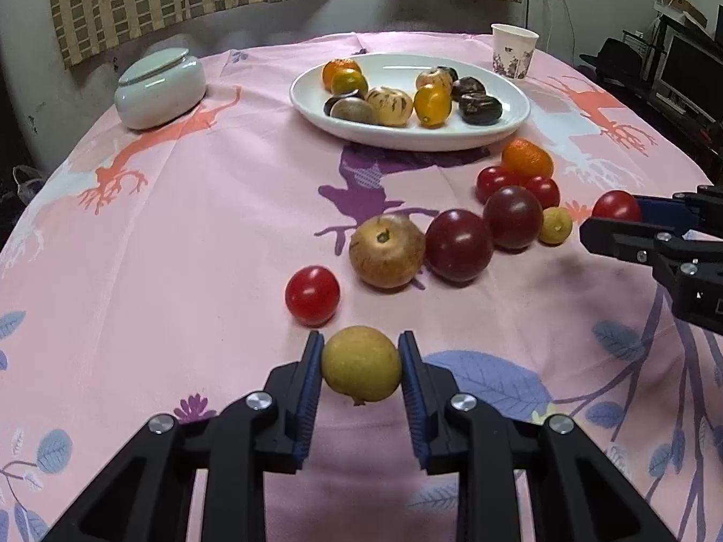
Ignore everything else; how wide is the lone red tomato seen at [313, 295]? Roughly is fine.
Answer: 0.03 m
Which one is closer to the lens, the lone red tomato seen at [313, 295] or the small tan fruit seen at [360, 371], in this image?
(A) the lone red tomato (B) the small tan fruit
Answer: (B)
